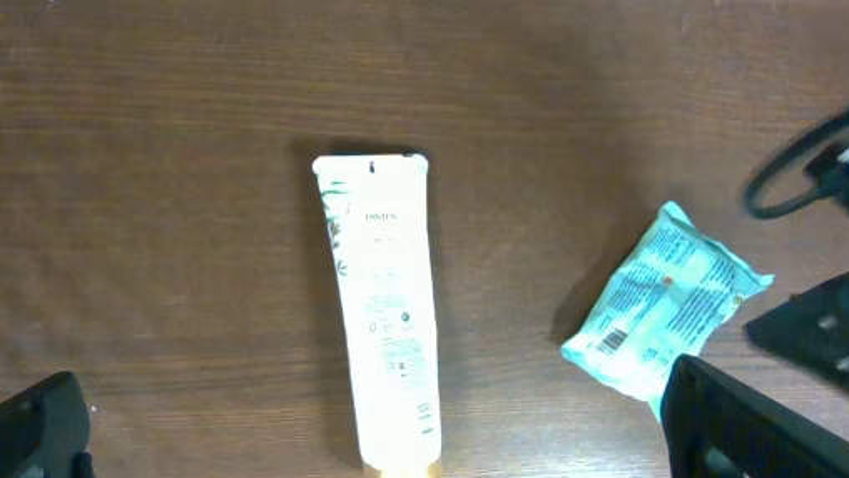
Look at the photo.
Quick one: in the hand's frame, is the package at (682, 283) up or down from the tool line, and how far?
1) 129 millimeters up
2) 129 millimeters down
2) 129 millimeters down
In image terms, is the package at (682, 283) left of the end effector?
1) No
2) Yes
1) No
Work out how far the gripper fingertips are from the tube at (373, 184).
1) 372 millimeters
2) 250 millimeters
2) 250 millimeters
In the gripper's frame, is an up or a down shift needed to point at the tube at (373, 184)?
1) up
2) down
2) down
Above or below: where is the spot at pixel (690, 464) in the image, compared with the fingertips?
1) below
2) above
1) below
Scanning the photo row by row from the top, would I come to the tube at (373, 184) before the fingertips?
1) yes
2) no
1) yes
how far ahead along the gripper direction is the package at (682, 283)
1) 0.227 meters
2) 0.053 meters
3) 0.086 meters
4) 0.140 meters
1) 0.227 meters
